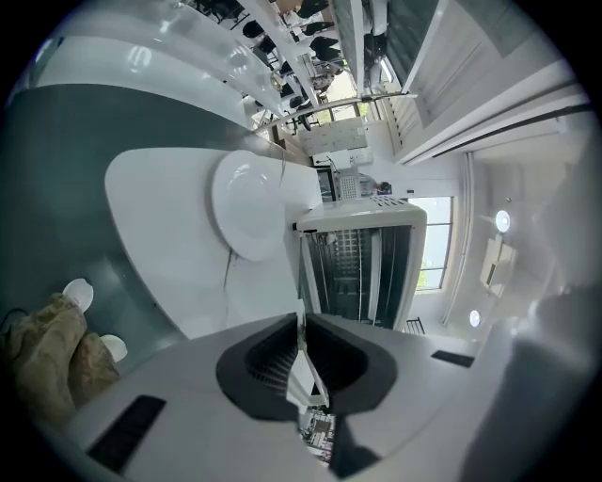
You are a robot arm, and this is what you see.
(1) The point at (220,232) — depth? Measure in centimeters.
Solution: 14.6 centimeters.
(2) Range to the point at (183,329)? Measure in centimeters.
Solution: 9.6 centimeters.
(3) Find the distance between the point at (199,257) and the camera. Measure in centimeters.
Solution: 12.1 centimeters.
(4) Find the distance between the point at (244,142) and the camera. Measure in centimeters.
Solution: 120.9 centimeters.
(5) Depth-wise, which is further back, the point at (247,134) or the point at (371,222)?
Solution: The point at (247,134).
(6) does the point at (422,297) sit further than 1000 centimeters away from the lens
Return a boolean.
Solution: False
